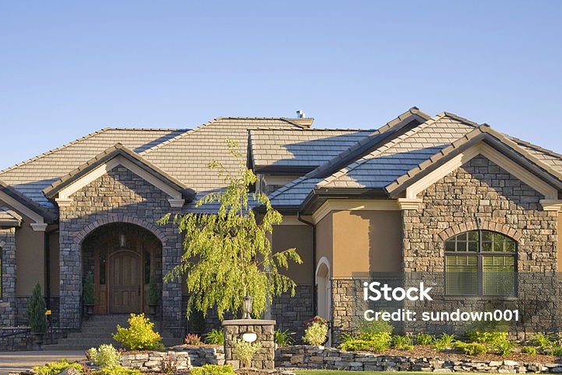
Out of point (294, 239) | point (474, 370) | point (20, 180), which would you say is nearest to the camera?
point (474, 370)

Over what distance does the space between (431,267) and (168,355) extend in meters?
7.26

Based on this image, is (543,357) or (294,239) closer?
(543,357)

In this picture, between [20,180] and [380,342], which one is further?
[20,180]

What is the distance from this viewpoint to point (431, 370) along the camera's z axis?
64.5ft

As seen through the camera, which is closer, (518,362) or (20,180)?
(518,362)

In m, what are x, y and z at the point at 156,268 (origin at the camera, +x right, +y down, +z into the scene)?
(-4.35, 2.83, 29.79)

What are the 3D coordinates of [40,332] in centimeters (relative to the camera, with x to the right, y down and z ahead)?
(-765, 462, 2694)

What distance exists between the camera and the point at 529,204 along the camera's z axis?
22862mm

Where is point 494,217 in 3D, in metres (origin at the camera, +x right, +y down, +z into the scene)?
(5.71, 0.81, 22.77)

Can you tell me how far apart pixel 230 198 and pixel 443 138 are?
7583 millimetres

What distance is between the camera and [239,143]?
1319 inches

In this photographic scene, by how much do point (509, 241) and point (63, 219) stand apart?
14.1 m

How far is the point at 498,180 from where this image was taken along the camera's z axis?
22.9 metres

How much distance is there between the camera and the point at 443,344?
835 inches

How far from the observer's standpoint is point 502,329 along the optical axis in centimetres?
2211

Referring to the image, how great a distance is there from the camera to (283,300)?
25877 mm

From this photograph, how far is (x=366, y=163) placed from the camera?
2385 cm

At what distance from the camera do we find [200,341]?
79.0 feet

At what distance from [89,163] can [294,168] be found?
681cm

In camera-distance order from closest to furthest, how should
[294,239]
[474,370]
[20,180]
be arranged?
[474,370], [294,239], [20,180]

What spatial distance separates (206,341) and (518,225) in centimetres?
910

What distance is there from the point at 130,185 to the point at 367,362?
37.3ft
